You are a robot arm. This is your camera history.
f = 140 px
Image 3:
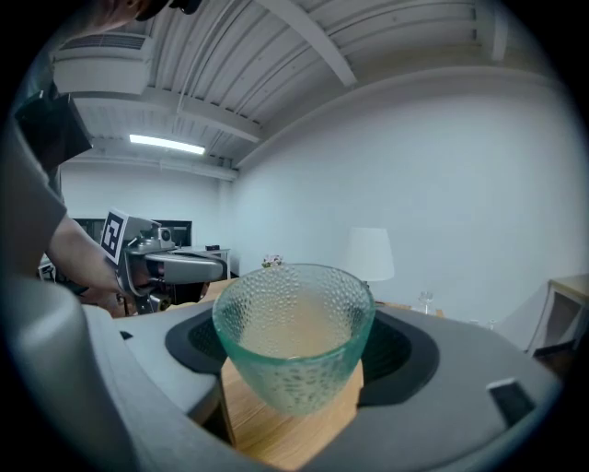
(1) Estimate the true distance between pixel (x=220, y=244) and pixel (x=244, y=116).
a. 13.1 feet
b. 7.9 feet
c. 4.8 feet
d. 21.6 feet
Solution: b.
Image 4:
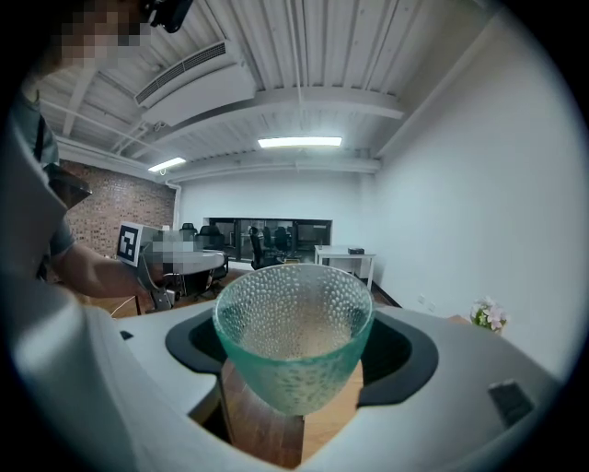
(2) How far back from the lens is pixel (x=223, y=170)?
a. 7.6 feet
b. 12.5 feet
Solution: a.
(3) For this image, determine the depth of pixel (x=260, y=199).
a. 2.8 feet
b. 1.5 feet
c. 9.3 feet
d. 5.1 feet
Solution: c.
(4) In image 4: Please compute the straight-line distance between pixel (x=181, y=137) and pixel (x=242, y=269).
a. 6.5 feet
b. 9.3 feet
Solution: b.
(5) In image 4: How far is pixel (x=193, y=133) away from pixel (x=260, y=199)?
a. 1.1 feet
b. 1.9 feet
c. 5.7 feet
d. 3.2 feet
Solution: c.
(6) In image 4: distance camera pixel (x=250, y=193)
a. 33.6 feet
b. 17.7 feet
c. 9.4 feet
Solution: c.
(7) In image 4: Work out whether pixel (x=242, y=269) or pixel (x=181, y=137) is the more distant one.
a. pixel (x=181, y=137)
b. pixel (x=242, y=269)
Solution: b.
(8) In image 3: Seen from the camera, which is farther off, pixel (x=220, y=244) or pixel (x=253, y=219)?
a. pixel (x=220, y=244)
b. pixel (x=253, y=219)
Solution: a.
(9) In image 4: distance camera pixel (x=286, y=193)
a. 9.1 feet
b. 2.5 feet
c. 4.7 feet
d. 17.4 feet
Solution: a.
